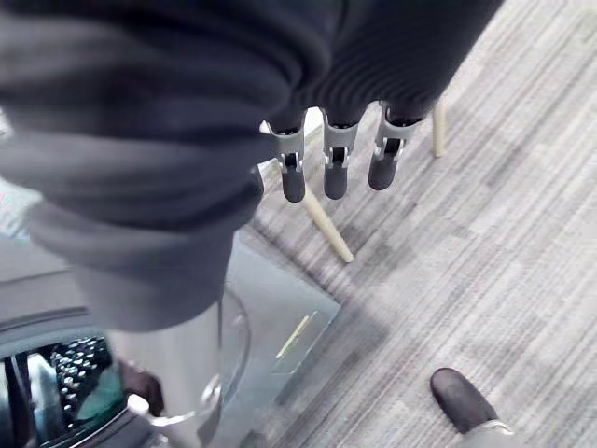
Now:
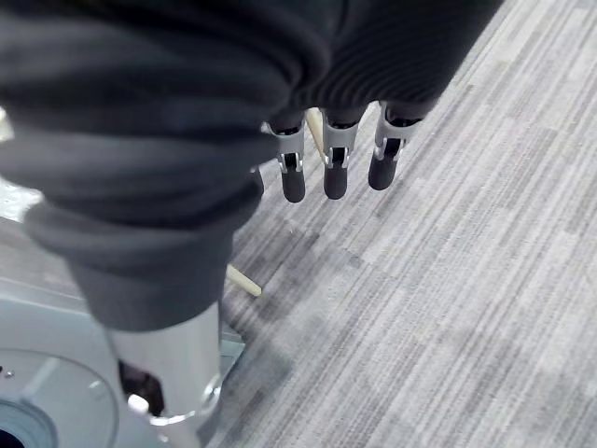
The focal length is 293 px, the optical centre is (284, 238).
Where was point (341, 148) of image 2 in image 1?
on the gripper
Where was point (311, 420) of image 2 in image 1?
[411, 384]
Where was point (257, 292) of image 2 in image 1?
[349, 258]
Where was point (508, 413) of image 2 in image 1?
out of view
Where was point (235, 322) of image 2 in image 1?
[326, 285]
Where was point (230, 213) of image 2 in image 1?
on the gripper
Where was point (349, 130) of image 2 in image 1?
on the gripper
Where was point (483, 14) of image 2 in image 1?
on the gripper
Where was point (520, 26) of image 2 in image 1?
out of view
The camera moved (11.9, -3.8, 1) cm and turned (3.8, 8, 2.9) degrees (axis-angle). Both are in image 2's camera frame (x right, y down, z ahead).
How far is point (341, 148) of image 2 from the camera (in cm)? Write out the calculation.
Match in image 1: it moves with the camera, so can't triangulate
Depth by eye: about 15.2 cm
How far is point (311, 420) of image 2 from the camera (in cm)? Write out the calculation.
Match in image 1: (411, 384)
Lens distortion: small
Without the rotation = (411, 384) rotated by (-3.8, -8, -2.9) degrees = (376, 395)
Disparity in x = 376 - 311 = 65 px
Pixels from centre = 376 - 284 = 92 px
Depth = (focal length * move right - pixels from centre * move ahead) / disparity = (293 * 11.9 - 92 * 1) / 65 = (3486.7 - 92) / 65 = 3394.7 / 65 = 52.2 cm
